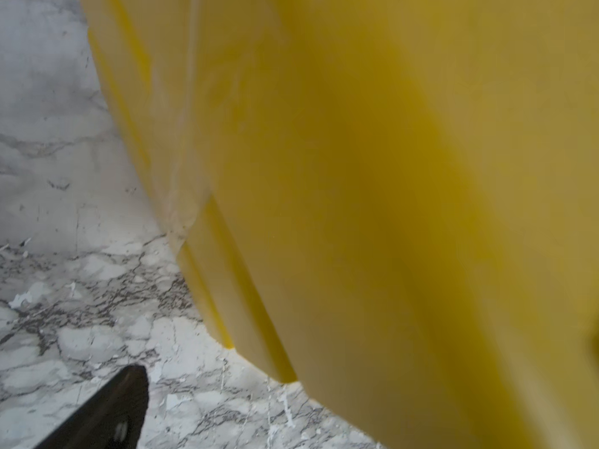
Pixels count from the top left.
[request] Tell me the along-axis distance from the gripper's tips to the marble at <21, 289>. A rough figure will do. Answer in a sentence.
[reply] Along where the gripper points, the separation between its tips and the marble at <21, 289> is 9 cm.
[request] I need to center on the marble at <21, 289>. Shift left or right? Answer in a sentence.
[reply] With the gripper as reference, the marble at <21, 289> sits to the left.
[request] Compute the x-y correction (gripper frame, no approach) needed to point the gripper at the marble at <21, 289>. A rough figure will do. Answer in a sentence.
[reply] The sideways and vertical offset from the gripper's axis to the marble at <21, 289> is 17 cm to the left and 4 cm down.
